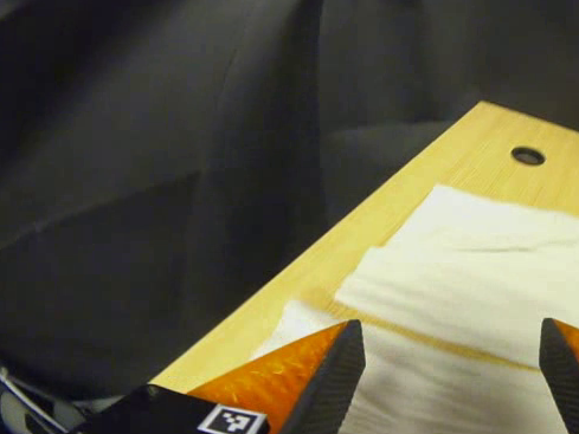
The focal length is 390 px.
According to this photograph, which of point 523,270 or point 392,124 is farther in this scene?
point 392,124

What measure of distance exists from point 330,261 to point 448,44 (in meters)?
0.490

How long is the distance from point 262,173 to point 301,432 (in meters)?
0.684

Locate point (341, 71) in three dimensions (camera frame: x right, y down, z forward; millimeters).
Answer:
(85, -312, 673)

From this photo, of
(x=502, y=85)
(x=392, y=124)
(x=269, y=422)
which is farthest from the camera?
(x=392, y=124)

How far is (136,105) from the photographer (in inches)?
21.71

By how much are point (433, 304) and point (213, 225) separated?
52.2cm

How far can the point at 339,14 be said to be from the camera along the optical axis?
596 mm

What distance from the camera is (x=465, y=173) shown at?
0.488m

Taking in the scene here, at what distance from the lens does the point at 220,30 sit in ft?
1.770

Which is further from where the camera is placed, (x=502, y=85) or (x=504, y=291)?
(x=502, y=85)

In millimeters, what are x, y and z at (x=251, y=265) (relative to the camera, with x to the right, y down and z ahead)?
(-94, 126, 882)

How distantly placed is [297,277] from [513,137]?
45.4 centimetres

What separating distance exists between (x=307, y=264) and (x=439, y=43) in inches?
19.77

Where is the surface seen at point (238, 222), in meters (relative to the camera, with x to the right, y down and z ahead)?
(-0.108, 0.016, 0.794)

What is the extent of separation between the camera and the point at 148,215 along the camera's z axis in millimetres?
675

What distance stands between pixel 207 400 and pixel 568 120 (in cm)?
71.2

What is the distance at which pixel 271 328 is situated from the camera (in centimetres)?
35.2

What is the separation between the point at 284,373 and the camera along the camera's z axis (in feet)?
0.393

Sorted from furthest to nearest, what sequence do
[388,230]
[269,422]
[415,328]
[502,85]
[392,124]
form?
[392,124] > [502,85] > [388,230] > [415,328] > [269,422]

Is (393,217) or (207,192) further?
(207,192)

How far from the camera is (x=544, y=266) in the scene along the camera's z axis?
1.084 ft

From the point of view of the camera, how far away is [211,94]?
0.604 m
